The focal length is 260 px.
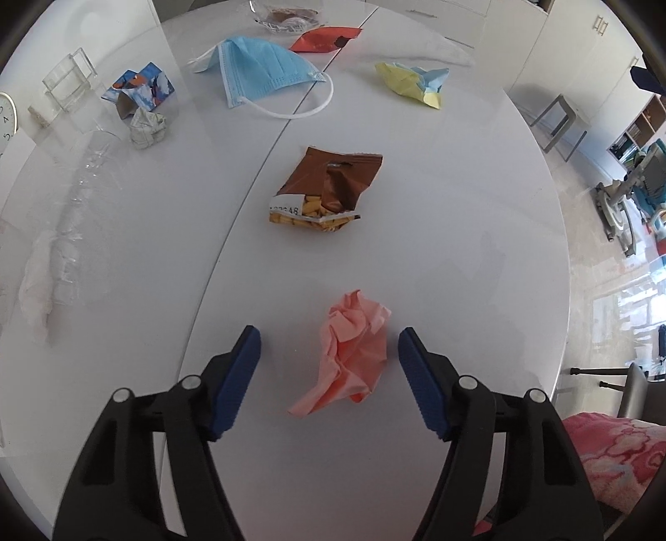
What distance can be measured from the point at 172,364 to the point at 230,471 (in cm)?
6.8

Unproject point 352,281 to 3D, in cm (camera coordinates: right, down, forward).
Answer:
(1.2, 0.5, 13.1)

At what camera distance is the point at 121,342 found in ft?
0.39

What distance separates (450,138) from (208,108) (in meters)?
0.20

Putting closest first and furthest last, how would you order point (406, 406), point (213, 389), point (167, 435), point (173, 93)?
1. point (167, 435)
2. point (213, 389)
3. point (406, 406)
4. point (173, 93)

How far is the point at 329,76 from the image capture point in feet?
0.61

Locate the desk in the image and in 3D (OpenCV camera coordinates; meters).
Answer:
(458, 249), at (0.076, -0.013, 0.136)

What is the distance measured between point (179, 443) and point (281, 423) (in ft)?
0.24

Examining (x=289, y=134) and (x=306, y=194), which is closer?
(x=306, y=194)

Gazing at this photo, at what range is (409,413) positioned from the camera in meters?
0.11

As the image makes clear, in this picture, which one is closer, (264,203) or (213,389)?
(213,389)

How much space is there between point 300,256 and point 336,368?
6.2cm

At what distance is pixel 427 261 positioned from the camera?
0.13 metres

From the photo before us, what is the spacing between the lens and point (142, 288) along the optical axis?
0.13 metres

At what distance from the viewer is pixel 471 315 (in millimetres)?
125

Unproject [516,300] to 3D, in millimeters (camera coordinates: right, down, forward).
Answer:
(117, 18, 127)

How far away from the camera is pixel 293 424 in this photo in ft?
0.36

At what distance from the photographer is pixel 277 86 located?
0.17 meters

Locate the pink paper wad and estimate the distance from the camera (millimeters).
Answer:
(354, 354), 104 millimeters
